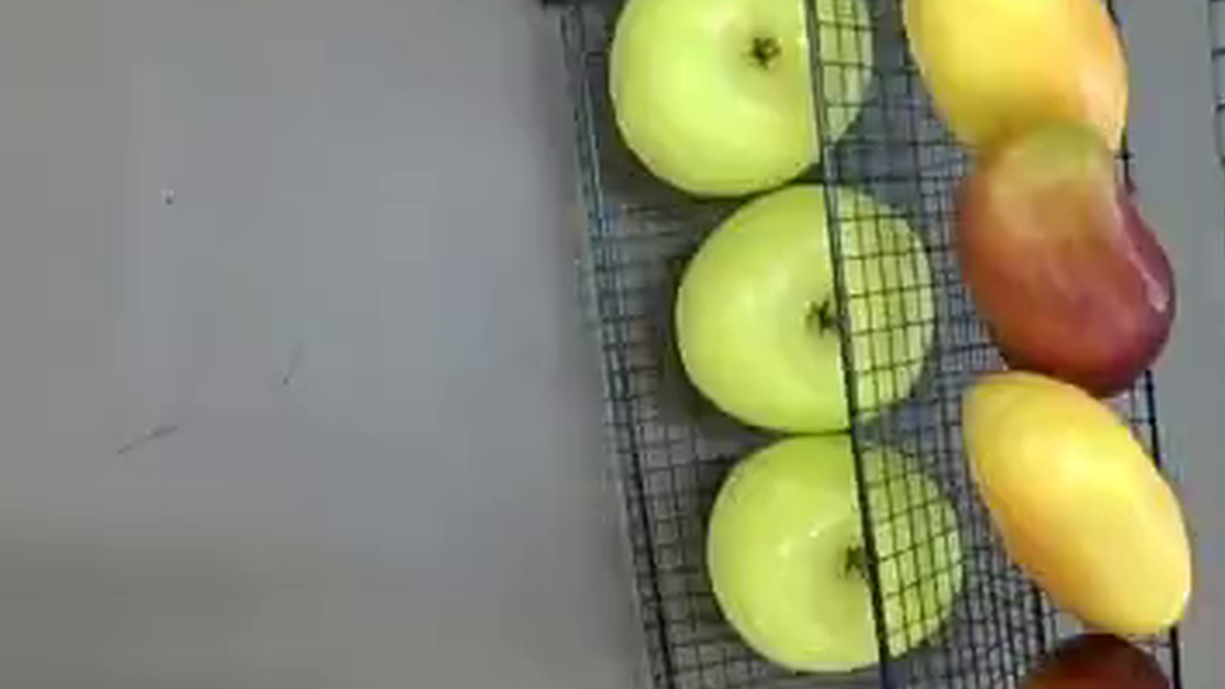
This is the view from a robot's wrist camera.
the mangoes @ <1077, 500> depth (from camera) (m) = 0.464
the mangoes @ <1077, 500> length estimate (m) = 0.114
